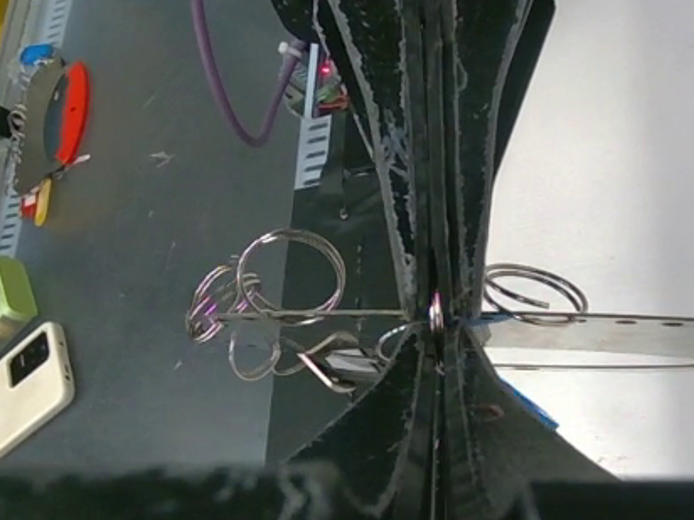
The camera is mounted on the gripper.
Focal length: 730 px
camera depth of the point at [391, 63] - 12.0 cm.
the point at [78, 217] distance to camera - 70.0 cm.
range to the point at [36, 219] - 73.0 cm.
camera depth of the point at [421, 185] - 12.7 cm.
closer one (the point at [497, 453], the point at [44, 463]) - The point at [497, 453].
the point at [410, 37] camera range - 11.8 cm.
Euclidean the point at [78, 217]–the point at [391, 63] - 63.1 cm.
